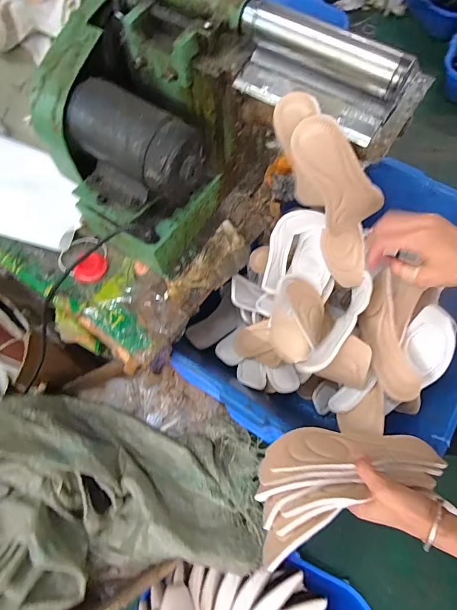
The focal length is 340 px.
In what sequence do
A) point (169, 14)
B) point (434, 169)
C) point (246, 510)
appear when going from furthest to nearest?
point (434, 169) > point (246, 510) > point (169, 14)

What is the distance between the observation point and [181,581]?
73.6 cm

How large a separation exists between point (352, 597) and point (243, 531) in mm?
395

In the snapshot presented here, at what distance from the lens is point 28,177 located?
0.610 meters

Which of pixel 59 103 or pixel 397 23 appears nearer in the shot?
pixel 59 103

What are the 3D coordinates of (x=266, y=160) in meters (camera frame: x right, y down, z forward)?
(0.067, -0.252, 0.595)

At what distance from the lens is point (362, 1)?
1.900 metres

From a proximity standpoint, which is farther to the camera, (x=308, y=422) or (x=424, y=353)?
(x=308, y=422)

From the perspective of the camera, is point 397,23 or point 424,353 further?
point 397,23

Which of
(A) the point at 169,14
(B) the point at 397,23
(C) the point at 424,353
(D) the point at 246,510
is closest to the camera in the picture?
(A) the point at 169,14

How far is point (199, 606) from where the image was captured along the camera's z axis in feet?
2.371

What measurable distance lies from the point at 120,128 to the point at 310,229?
34.6 cm

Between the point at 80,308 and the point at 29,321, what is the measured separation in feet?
0.814

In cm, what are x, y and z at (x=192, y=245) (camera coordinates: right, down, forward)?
(-5.8, -9.6, 54.4)

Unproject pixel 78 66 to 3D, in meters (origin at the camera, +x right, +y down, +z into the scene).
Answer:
(-0.176, -0.279, 0.399)

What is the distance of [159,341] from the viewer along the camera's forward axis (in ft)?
1.604

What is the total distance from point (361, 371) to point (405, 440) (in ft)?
0.353

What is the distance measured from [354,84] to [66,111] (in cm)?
34.0

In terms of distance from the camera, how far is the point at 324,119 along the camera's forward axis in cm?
34.8

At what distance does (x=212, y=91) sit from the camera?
0.403 m

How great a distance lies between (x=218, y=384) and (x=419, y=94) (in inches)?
17.33

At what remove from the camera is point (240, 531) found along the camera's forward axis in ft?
1.987

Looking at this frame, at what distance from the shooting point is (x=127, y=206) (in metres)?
0.459
